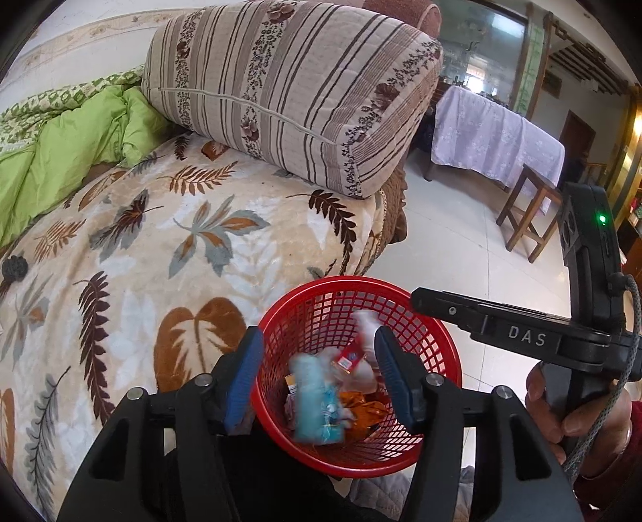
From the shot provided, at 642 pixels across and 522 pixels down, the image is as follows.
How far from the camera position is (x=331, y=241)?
349 mm

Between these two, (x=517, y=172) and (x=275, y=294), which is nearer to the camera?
(x=275, y=294)

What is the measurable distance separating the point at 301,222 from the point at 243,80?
0.32 metres

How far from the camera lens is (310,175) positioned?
412 millimetres

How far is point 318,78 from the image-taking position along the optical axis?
0.29 meters

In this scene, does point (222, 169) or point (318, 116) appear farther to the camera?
point (222, 169)

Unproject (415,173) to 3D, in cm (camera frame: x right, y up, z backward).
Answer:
(71.8, 70.6, -166.1)

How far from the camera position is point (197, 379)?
0.242 feet

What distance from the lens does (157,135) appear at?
52.1 cm

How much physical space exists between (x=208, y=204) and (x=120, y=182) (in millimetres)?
301

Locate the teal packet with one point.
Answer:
(316, 401)

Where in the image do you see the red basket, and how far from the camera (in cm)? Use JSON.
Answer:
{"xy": [437, 333], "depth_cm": 24.3}

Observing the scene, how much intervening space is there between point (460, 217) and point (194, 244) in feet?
4.84

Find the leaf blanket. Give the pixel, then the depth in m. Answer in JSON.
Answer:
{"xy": [168, 257], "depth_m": 0.272}

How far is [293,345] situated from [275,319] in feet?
0.23

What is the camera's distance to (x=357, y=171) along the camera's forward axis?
344mm

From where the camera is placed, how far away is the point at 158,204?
35.7cm

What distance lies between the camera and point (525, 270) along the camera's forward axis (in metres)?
1.05

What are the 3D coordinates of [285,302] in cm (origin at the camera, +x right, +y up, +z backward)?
(-3.4, -3.5, -24.1)

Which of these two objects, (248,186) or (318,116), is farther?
(248,186)
